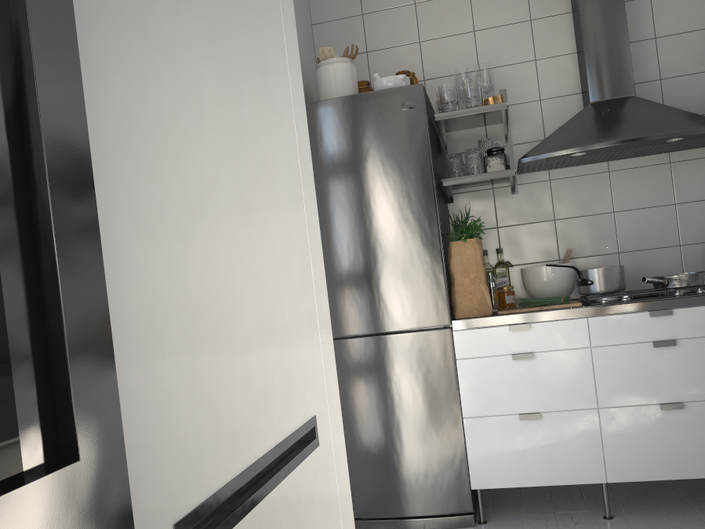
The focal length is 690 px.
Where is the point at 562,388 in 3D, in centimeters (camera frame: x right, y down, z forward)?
(82, 48, 271)

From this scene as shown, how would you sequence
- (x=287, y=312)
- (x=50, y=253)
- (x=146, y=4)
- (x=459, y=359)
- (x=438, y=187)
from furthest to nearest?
(x=438, y=187), (x=459, y=359), (x=287, y=312), (x=146, y=4), (x=50, y=253)

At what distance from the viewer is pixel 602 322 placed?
2.68 meters

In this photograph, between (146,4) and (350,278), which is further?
(350,278)

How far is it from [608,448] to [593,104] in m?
1.48

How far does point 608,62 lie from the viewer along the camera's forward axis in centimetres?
309

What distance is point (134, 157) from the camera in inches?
23.0

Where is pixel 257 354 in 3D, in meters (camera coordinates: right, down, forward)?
(-0.11, 0.11, 0.81)

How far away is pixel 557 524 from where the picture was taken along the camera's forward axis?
8.88ft

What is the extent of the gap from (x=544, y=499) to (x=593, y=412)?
57 centimetres

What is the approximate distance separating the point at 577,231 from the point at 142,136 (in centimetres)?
300

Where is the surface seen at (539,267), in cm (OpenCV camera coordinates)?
(83, 1, 310)

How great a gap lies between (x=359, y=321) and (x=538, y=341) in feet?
2.34

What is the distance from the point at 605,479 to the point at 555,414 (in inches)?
12.1

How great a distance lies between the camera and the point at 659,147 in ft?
10.1

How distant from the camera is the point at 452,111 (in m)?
3.03

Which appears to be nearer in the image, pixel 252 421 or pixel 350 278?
pixel 252 421

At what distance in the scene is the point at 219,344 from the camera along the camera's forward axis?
0.71 meters

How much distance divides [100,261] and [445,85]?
2764 mm

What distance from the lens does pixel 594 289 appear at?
9.77ft

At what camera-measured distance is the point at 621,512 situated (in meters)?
2.76

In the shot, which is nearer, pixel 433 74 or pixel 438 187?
pixel 438 187

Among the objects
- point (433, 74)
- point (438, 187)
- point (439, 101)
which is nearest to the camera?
point (438, 187)
